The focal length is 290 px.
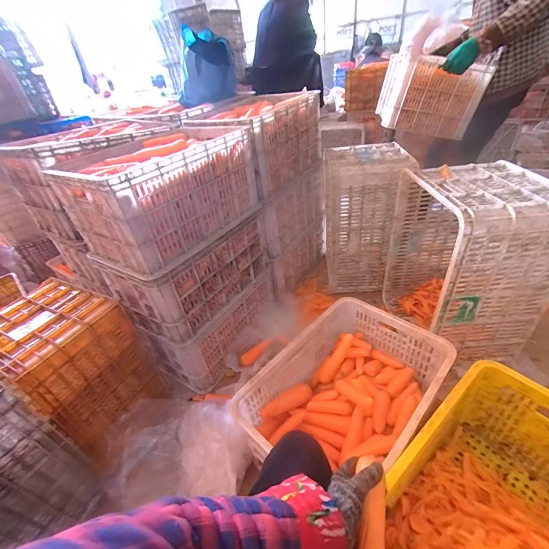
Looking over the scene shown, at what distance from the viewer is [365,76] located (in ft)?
7.620

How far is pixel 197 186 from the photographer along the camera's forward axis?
0.812m

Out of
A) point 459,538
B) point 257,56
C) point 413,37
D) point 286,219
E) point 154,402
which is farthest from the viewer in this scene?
point 257,56

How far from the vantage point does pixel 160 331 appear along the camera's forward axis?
957mm

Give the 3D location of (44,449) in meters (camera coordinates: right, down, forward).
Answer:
(-0.505, 0.385, 0.642)

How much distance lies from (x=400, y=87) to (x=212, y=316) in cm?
120.9

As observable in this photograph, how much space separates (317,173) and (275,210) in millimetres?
444

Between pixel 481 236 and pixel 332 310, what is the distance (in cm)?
44.2

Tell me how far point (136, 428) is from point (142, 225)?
22.46 inches

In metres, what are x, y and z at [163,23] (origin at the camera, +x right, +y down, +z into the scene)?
(-0.828, -1.868, 2.170)

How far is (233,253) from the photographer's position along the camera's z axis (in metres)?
0.992

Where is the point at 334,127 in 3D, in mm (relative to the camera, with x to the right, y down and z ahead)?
(469, -1147, 2281)

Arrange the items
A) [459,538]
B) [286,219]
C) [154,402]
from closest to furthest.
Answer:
[459,538]
[154,402]
[286,219]

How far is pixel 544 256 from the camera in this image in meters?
0.742

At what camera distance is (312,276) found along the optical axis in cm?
156.1

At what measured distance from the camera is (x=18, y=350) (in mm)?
641

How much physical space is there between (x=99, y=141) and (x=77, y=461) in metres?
0.872

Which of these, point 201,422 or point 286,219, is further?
point 286,219

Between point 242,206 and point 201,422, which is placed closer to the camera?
point 201,422

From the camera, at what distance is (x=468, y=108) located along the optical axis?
1229 mm

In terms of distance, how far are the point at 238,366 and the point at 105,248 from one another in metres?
0.626

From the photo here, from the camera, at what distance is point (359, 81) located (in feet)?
7.694

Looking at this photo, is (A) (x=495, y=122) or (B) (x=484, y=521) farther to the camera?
(A) (x=495, y=122)
